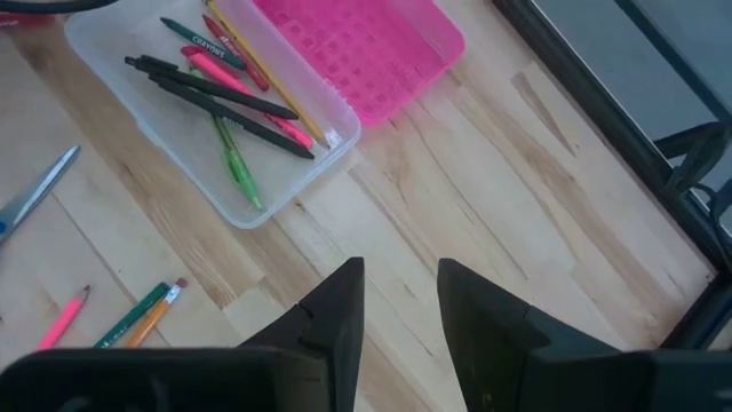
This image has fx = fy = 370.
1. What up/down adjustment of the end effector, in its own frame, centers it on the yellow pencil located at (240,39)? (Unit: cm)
up: 8.2 cm
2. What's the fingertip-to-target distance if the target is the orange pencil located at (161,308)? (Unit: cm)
25.2 cm
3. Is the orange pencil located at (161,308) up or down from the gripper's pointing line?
down
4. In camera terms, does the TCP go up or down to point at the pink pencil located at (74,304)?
down
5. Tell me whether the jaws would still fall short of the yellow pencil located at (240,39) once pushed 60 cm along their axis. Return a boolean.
false
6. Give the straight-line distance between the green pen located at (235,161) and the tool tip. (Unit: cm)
24.1 cm
